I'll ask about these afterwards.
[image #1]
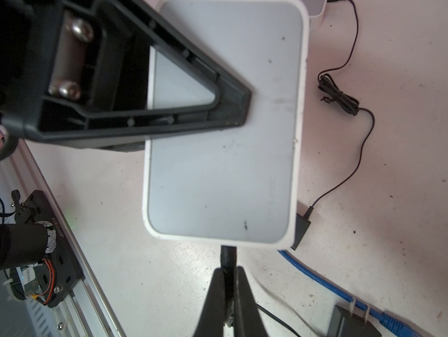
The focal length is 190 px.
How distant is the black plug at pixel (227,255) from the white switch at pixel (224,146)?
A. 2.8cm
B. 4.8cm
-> B.
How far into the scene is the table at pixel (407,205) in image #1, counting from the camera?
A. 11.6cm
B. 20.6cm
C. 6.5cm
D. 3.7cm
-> B.
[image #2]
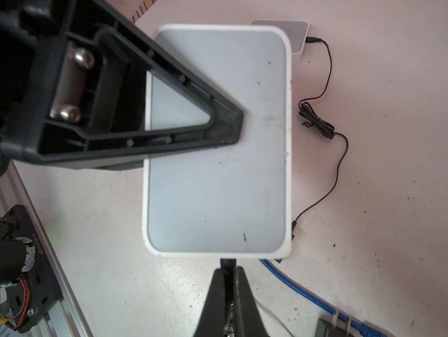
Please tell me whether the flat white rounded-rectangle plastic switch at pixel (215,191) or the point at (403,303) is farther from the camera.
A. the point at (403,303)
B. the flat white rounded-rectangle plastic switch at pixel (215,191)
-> A.
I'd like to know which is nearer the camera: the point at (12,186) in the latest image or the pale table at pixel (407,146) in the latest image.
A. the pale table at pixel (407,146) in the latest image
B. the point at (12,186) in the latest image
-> A.
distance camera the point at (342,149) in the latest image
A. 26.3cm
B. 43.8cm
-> A.
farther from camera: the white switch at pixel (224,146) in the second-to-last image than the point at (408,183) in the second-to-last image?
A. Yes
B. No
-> B.
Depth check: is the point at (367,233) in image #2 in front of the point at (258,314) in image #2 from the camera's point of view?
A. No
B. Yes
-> A.
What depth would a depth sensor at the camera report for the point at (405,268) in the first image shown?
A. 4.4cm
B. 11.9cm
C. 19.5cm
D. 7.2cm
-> C.
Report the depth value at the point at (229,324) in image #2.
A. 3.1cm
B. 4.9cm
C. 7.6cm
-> C.
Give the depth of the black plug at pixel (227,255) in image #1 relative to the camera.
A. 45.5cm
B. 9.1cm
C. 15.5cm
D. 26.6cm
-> B.
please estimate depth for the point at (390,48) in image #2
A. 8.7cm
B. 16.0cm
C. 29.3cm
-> C.
